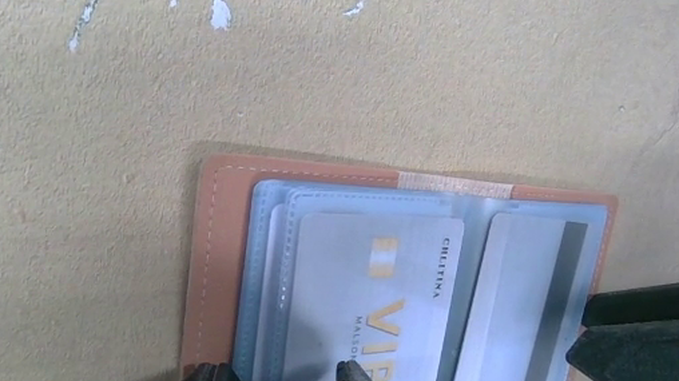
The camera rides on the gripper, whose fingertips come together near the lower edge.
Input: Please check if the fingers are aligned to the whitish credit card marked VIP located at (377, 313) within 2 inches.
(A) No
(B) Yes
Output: B
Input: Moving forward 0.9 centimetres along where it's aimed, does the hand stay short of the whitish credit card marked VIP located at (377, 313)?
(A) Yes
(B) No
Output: A
